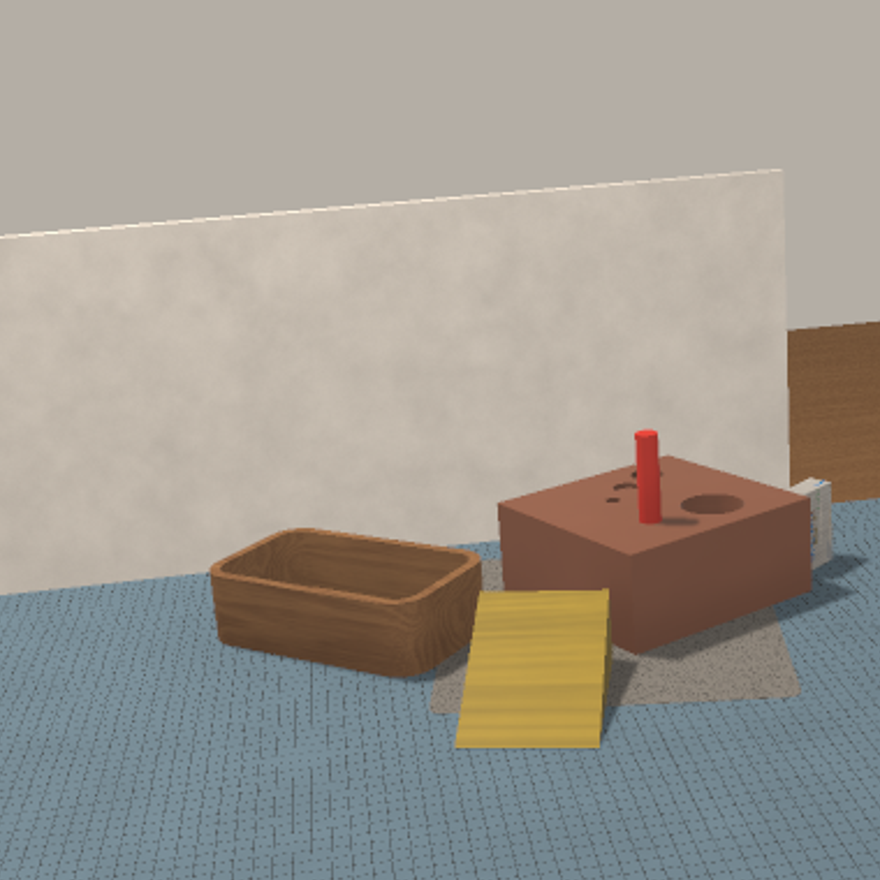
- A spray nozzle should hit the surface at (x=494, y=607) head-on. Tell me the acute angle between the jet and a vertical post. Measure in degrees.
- 21 deg
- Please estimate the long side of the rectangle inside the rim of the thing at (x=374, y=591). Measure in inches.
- 7 inches
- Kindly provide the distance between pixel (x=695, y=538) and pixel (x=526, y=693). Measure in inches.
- 7 inches
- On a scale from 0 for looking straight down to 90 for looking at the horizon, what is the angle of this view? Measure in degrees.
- 74 deg
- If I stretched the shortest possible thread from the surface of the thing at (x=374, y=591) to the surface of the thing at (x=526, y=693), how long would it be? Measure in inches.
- 1 inch
